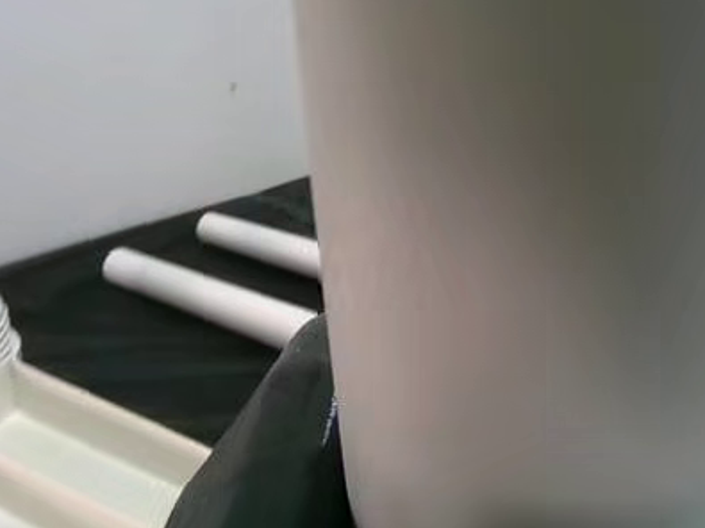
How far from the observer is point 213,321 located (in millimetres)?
636

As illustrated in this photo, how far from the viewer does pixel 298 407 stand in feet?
0.222

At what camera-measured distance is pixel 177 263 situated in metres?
0.649

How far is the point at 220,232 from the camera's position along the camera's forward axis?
67.6cm

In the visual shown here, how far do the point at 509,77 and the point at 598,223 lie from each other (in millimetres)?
12

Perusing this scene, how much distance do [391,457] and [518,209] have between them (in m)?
0.021

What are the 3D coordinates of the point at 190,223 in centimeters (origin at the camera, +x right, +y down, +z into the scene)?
(-13.9, -3.4, 65.1)

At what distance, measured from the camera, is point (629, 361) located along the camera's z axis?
53 mm

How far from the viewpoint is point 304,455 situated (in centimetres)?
6.2

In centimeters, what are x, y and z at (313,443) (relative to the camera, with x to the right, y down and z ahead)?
(-0.3, 1.6, 6.4)

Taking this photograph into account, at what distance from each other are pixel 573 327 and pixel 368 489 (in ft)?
0.069

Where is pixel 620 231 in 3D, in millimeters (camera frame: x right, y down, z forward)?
(18, -2, 49)

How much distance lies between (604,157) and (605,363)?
0.054ft

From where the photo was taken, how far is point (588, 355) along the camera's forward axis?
2.10 inches

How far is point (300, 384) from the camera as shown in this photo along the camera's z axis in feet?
0.231

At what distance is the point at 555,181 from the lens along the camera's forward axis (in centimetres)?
4.8
